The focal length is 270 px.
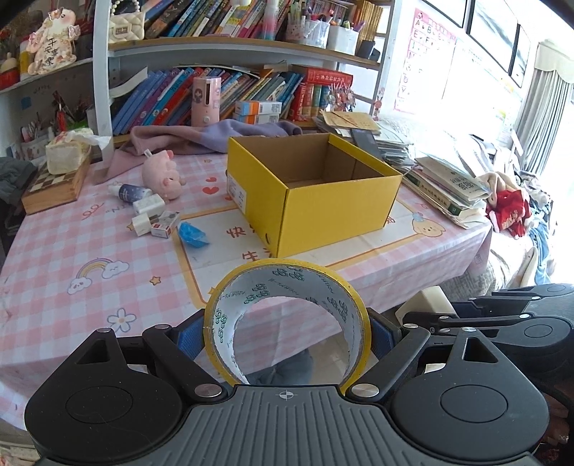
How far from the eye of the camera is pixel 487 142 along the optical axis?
5.745 feet

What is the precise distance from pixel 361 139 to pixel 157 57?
0.734 metres

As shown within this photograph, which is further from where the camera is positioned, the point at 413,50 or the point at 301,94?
the point at 413,50

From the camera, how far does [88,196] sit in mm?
450

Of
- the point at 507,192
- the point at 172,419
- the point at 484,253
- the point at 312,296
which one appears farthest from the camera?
the point at 507,192

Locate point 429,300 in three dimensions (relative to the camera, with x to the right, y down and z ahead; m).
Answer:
(0.113, 0.042, 0.189)

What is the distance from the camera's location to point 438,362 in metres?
0.082

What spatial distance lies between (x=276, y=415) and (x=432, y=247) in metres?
0.516

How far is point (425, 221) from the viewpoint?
55.1 centimetres

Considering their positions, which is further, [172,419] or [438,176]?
[438,176]

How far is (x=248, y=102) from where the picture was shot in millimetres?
719

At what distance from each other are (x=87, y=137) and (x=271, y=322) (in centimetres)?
52.5

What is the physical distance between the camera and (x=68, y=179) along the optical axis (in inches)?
16.16

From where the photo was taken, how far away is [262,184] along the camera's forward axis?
369 millimetres

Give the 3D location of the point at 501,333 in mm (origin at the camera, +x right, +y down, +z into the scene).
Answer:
(114, 46, 103)

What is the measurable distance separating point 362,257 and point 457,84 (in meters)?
1.846

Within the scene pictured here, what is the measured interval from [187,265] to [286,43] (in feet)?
2.297

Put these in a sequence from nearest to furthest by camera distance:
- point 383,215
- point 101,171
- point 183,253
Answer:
1. point 183,253
2. point 383,215
3. point 101,171

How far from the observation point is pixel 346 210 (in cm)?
39.6

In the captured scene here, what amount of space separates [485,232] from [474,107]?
177.6cm

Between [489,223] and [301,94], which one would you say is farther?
[301,94]

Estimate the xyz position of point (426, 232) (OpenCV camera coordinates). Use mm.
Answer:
(294, -33, 517)

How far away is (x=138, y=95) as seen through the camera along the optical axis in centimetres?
59.7
